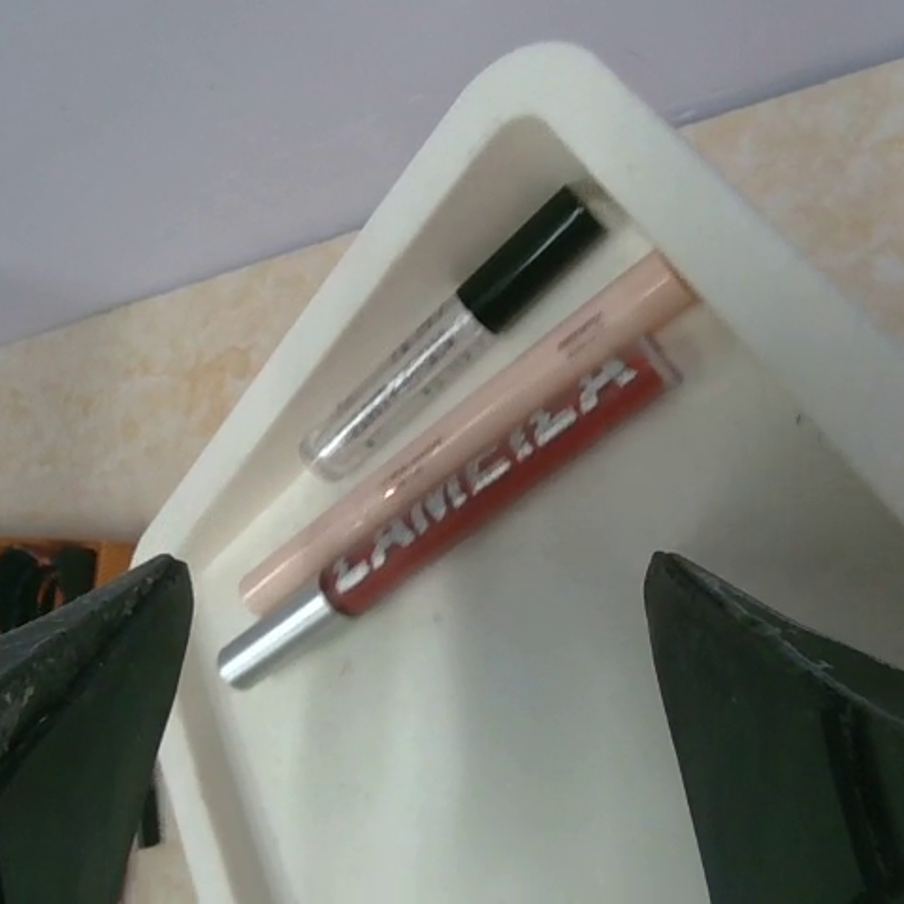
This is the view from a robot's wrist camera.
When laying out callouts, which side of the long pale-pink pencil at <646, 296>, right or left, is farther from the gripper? right
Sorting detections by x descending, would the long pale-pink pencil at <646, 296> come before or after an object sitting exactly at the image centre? before
